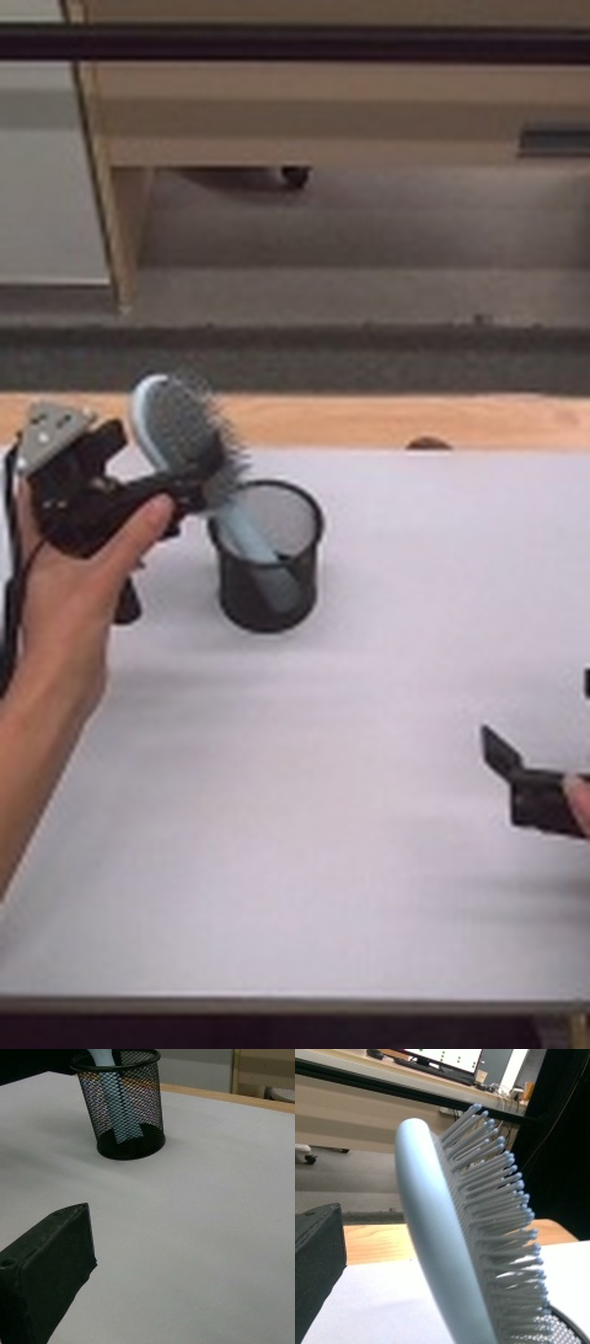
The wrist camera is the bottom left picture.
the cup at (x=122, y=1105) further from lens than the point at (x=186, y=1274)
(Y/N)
Y
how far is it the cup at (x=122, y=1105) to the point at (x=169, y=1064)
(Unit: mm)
distance from the cup at (x=122, y=1105) to the point at (x=169, y=1064) is roughly 1464 mm
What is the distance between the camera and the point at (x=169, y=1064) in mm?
From the viewpoint of this photo, the point at (x=169, y=1064) is 1554 mm away.
